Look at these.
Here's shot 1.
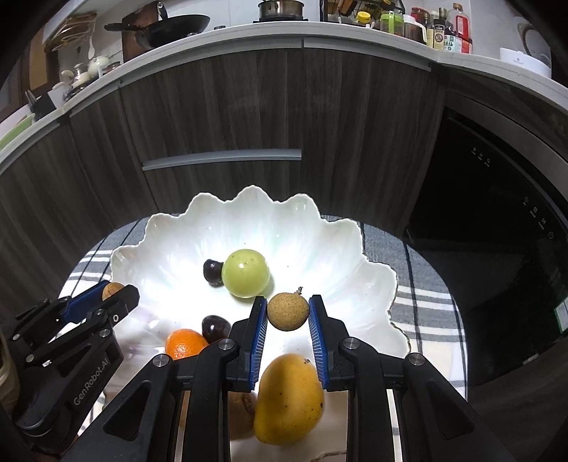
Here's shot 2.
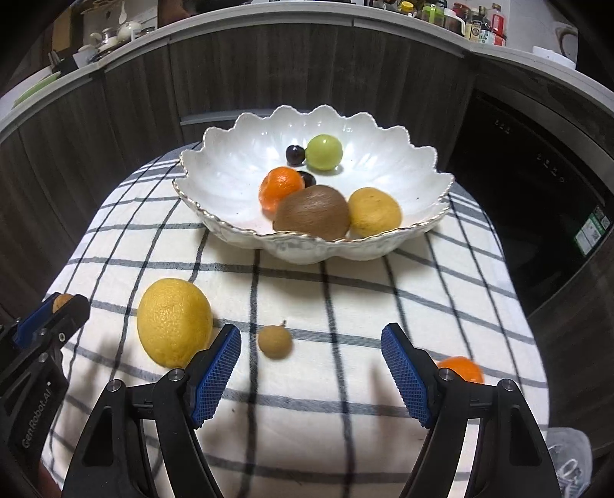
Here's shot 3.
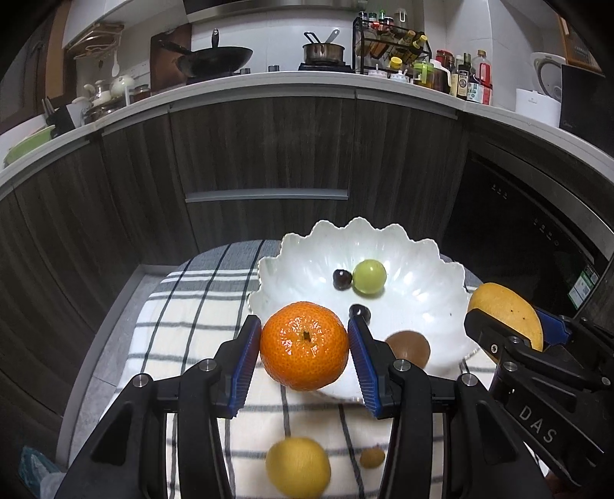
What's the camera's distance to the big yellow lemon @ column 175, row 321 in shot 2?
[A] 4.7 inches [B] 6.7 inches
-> A
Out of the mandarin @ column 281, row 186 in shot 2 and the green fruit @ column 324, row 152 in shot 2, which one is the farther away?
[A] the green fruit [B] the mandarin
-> A
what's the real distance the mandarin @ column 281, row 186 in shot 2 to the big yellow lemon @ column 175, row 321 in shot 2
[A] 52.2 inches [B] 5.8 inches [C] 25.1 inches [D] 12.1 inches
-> B
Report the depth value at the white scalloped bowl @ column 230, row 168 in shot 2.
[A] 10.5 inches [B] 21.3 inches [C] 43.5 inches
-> A
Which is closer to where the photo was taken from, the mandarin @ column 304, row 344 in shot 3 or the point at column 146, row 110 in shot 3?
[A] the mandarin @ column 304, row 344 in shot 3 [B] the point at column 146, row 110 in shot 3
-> A
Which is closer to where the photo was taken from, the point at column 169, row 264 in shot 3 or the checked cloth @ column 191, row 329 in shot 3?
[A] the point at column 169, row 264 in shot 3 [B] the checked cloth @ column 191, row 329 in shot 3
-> B
